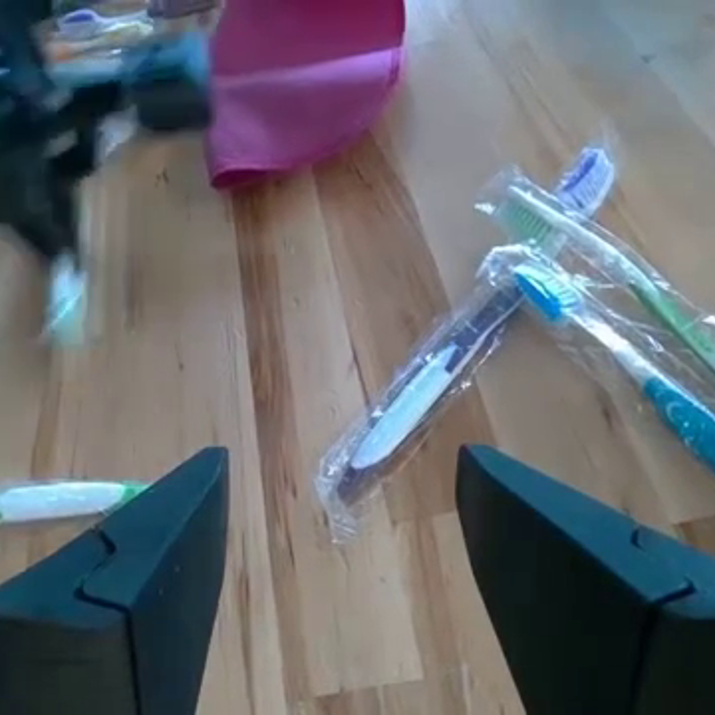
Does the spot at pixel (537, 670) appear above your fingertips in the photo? no
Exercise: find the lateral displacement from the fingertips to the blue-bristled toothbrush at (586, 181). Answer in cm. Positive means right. 11.5
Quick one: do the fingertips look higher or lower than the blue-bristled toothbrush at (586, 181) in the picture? lower
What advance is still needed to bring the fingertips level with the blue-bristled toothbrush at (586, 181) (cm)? 18.8
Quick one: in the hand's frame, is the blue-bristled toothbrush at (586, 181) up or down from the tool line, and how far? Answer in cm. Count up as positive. 2.9
